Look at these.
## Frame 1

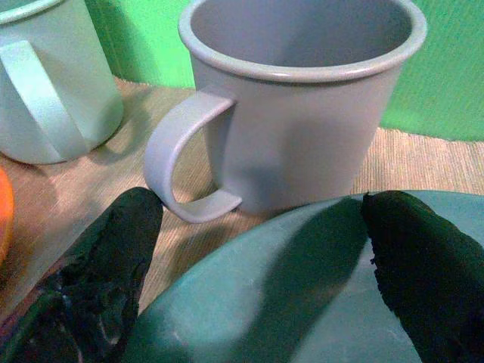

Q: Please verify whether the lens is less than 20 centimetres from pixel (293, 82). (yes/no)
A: yes
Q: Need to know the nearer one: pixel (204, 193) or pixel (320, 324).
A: pixel (320, 324)
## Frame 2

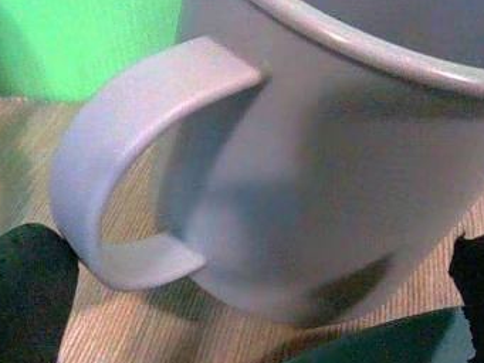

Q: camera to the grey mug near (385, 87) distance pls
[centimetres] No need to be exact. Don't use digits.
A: eight centimetres
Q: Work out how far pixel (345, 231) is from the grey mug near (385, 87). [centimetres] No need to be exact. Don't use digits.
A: three centimetres
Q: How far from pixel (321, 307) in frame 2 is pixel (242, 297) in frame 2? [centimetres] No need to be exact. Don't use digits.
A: two centimetres
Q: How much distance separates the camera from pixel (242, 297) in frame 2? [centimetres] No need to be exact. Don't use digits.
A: thirteen centimetres
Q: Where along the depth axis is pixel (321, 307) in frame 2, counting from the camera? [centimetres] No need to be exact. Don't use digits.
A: thirteen centimetres
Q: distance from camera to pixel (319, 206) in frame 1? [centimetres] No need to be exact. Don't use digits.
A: eleven centimetres
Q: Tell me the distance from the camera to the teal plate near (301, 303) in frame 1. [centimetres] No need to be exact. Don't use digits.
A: ten centimetres
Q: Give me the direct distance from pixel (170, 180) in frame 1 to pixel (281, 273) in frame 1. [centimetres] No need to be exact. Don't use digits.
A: five centimetres
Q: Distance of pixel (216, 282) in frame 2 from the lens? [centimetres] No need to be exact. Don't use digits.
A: thirteen centimetres
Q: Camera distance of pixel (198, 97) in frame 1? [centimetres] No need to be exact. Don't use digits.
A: ten centimetres
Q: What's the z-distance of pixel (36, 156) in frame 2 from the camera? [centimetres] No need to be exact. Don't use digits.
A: twenty centimetres
